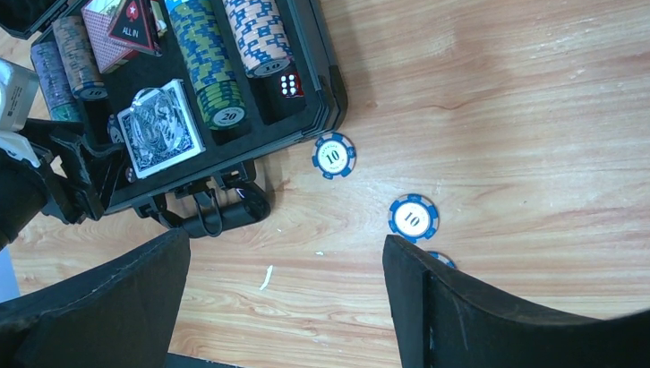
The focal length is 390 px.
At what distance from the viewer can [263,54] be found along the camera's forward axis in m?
0.27

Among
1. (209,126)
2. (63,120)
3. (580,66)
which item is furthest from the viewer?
(63,120)

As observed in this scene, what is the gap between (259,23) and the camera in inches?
10.55

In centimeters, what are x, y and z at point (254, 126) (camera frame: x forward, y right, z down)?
(30.1, -5.6, -4.5)

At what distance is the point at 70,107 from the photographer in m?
0.39

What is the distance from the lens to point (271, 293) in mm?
390

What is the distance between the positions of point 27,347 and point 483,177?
0.28m

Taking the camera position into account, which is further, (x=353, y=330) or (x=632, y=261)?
(x=353, y=330)

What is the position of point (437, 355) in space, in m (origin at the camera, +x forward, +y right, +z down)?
(0.088, 0.026, 0.039)

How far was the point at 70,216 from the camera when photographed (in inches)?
12.19

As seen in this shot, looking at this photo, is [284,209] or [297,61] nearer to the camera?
[297,61]

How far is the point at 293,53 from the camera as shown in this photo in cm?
27.6

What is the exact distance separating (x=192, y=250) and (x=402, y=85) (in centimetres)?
29.0

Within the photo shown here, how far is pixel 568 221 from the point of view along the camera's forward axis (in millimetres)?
268

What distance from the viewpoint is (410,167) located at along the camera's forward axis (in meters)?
0.31

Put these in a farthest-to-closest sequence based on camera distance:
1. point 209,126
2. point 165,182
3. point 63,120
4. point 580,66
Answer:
point 63,120 → point 165,182 → point 209,126 → point 580,66

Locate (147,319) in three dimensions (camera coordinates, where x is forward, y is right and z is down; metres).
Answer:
(0.106, -0.051, 0.039)

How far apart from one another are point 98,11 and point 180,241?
1.044 ft

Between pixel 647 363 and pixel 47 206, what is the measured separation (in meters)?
0.36

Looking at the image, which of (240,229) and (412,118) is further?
(240,229)

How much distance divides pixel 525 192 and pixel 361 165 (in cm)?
12.1

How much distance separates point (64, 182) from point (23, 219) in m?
0.04

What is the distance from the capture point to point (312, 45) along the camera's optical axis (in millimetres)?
275
